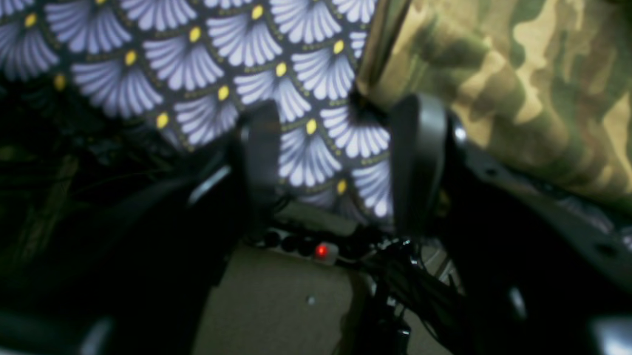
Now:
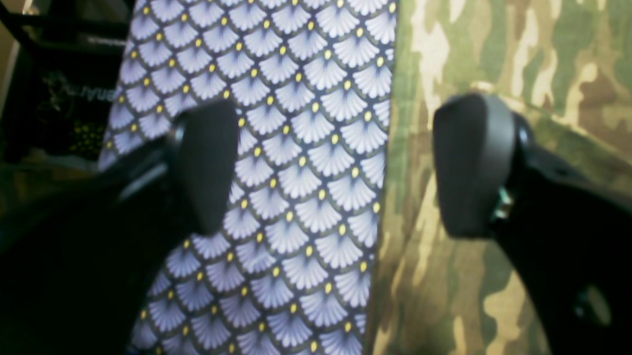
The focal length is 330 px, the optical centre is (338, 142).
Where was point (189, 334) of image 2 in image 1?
[39, 30]
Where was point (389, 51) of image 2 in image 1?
out of view
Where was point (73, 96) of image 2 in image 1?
out of view
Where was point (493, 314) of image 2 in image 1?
[523, 42]
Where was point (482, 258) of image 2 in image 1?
out of view
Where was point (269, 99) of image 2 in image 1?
out of view
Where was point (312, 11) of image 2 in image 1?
out of view
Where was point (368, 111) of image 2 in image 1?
out of view
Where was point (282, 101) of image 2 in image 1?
out of view
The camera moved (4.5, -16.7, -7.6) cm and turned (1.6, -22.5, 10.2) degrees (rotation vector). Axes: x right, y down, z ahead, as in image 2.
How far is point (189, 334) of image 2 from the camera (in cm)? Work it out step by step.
Same point in image 1: (39, 30)
Lens distortion: small
Without the rotation = (39, 30) rotated by (-1.6, 22.5, -10.2) degrees = (211, 96)
Parallax in y = 96 − 334 = -238 px
Pixels from centre = 96 − 142 = -46 px
Depth = (focal length × move down − pixels from centre × move ahead) ÷ parallax = (330 × (-16.7) − (-46) × (-7.6)) ÷ (-238) = (-5511 − 349.6) ÷ (-238) = -5860.6 ÷ (-238) = 24.6 cm
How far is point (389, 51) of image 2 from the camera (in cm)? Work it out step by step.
Same point in image 1: out of view, so can't triangulate
Estimated depth ≈ 23.6 cm
